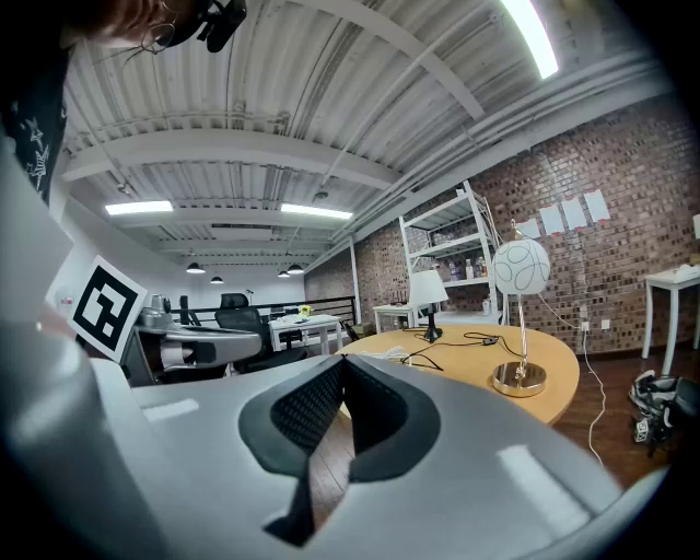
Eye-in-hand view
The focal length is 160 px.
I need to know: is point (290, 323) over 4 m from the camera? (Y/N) N
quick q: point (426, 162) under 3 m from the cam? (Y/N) Y
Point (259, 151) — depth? 1.22 m
